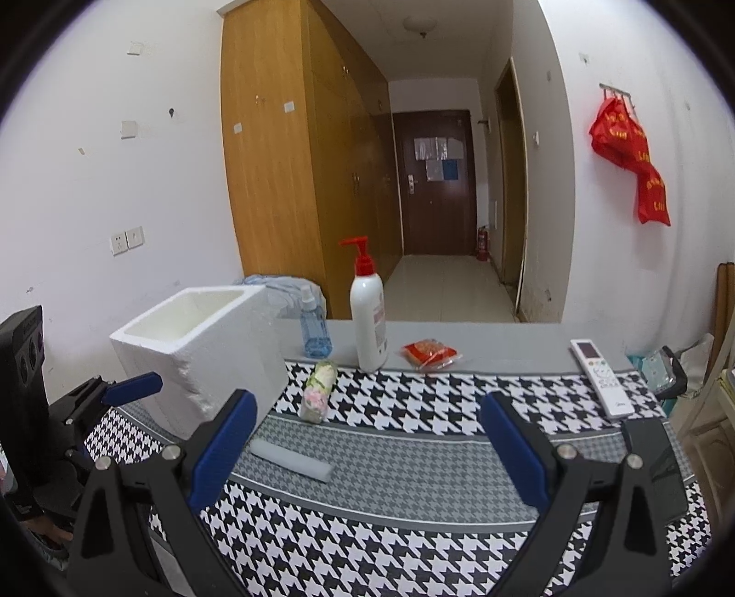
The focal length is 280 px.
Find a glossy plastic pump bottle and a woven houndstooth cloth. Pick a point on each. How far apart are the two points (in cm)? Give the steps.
Glossy plastic pump bottle: pixel (368, 317), depth ≈ 38.7 cm
Woven houndstooth cloth: pixel (414, 542), depth ≈ 18.4 cm
Offset across the image ≈ 20.0 cm
Depth offset = 38.7 - 18.4 = 20.3 cm
Distance = sqrt(offset across the image^2 + depth offset^2) = sqrt(20.0^2 + 20.3^2) = 28.5 cm
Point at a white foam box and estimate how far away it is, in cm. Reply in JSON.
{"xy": [198, 363], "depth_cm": 23.9}
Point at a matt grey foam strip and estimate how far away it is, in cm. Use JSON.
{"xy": [291, 460], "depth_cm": 27.2}
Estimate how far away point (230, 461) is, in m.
0.079
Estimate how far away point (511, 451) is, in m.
0.077
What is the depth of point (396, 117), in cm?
311.5
